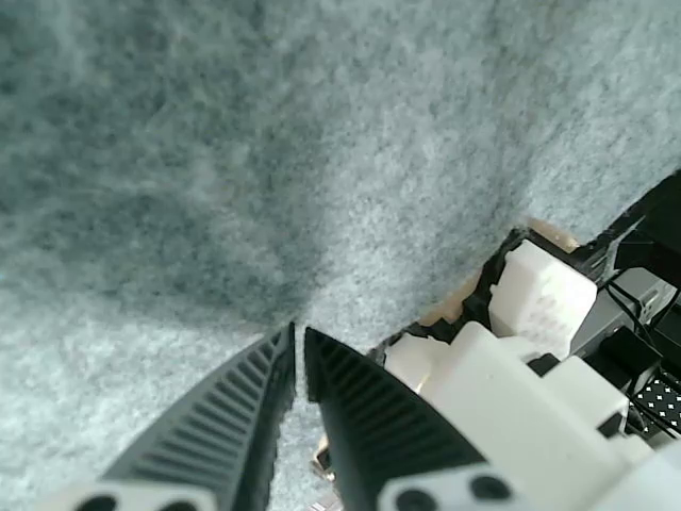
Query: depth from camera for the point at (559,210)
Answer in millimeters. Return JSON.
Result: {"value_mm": 210}
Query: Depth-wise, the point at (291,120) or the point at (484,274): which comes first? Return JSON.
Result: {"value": "point at (291,120)"}
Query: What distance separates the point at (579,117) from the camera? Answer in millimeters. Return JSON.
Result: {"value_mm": 164}
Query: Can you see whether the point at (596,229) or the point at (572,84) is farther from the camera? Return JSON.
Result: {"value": "point at (596,229)"}
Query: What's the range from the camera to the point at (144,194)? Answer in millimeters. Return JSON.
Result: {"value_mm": 93}
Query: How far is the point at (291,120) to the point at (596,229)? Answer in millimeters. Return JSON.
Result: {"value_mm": 214}
